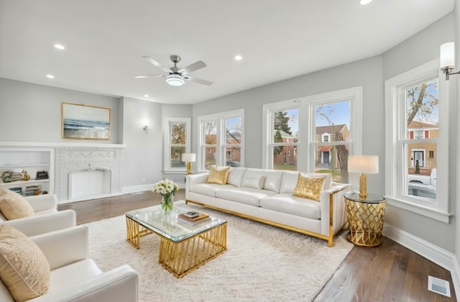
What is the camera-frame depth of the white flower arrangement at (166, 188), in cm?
277.5
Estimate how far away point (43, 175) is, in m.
4.68
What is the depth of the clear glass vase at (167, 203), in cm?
280.9
